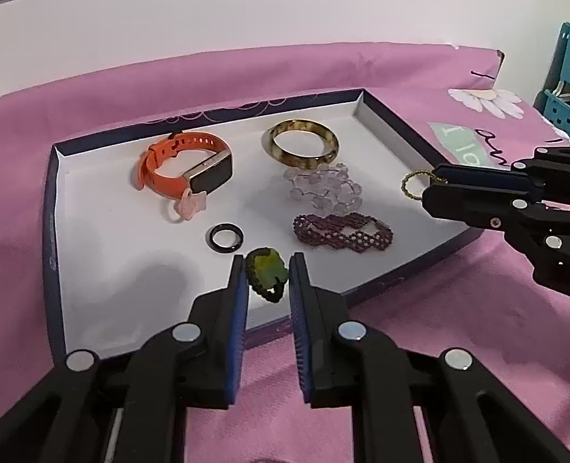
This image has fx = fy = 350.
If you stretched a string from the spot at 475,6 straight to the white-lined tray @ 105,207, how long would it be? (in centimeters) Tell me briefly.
Measured point to point, the spot at 475,6 and the white-lined tray @ 105,207 are 61.6 cm apart.
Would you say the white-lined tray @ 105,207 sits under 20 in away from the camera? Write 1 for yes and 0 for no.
1
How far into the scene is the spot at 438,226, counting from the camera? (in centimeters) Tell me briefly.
The spot at 438,226 has a depth from the camera of 25.8 cm.
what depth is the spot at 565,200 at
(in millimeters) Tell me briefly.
The spot at 565,200 is at a depth of 142 mm.
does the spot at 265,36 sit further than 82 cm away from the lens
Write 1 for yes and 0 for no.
0
